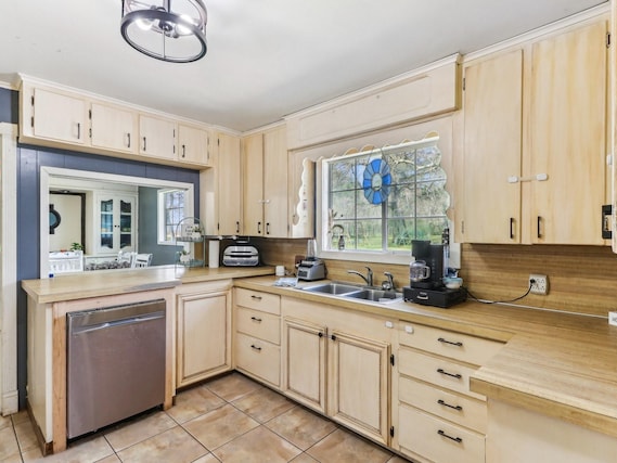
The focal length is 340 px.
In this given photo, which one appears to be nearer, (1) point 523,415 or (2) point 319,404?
(1) point 523,415

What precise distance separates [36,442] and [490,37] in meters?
3.60

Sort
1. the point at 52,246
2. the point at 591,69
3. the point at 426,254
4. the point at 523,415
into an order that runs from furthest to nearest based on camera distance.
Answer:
1. the point at 52,246
2. the point at 426,254
3. the point at 591,69
4. the point at 523,415

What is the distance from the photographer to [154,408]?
8.17ft

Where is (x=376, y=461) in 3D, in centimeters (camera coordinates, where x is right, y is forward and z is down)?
(39, 196, 133)

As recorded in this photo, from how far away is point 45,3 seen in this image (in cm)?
158

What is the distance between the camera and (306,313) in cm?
246

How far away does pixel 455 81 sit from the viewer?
6.72ft

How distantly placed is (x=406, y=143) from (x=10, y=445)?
10.6 feet

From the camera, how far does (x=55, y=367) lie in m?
2.00

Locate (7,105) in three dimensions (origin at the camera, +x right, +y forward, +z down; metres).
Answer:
(-2.17, 2.40, -0.91)

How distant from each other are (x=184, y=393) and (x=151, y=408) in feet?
1.15

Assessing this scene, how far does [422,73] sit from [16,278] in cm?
319

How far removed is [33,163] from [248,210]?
1.81 meters

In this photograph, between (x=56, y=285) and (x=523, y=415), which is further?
(x=56, y=285)

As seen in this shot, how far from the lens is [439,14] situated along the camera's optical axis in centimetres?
169

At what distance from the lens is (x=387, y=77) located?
235 cm

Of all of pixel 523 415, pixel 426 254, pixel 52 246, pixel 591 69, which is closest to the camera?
pixel 523 415

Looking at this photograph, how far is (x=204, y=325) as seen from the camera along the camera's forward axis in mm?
2860

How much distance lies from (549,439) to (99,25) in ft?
8.46

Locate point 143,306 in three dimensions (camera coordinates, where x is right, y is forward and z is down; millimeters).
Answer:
(-1156, 2352, 524)

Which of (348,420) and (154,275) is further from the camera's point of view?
(154,275)

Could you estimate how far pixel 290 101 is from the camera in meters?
2.81
